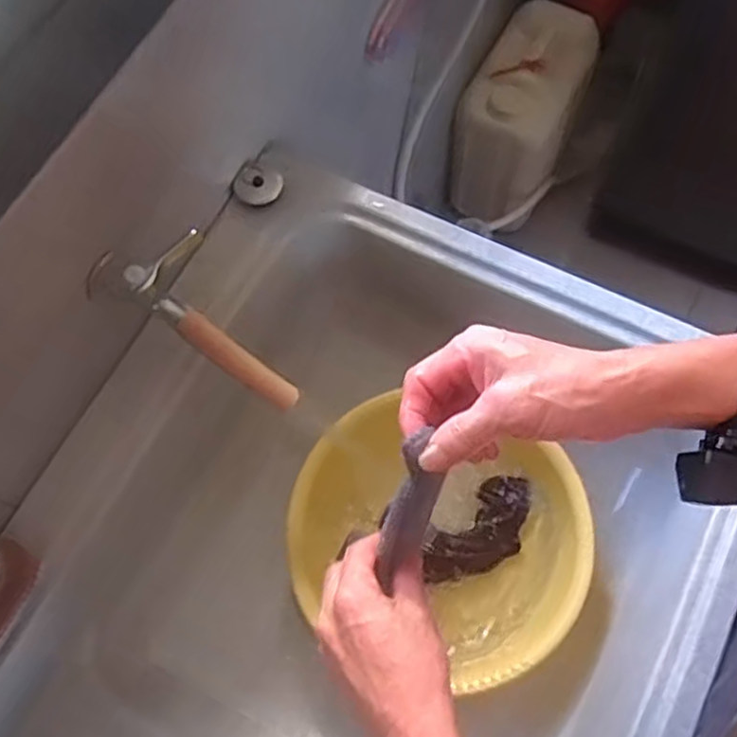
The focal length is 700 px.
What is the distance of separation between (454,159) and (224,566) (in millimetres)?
953

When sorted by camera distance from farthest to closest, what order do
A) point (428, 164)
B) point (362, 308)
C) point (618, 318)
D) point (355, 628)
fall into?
1. point (428, 164)
2. point (362, 308)
3. point (618, 318)
4. point (355, 628)

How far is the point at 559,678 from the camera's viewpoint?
70.9 cm

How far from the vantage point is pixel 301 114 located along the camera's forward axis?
1190 millimetres

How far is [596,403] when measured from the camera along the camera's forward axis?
37.4 centimetres

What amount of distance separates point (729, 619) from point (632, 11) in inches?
50.01

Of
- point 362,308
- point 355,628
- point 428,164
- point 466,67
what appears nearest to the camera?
point 355,628

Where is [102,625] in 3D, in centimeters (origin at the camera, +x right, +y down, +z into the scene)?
(-25.3, 24.5, 67.2)

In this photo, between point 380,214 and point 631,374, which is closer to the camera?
point 631,374

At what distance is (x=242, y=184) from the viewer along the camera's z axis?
0.69m

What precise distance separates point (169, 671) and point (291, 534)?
6.78 inches

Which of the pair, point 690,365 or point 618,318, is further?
point 618,318

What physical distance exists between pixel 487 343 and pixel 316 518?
363 mm

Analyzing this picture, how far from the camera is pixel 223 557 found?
0.78m

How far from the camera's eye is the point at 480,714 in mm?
732

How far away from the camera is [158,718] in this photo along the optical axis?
2.088 feet

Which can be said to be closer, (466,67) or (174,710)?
(174,710)

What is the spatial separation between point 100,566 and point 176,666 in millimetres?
124

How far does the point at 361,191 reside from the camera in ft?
2.25

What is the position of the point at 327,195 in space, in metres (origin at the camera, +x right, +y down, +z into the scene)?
(-0.040, -0.168, 0.688)

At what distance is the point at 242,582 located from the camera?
775 mm

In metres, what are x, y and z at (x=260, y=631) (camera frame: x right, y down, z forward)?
(-0.116, 0.281, 0.749)

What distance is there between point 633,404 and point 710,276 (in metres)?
1.17
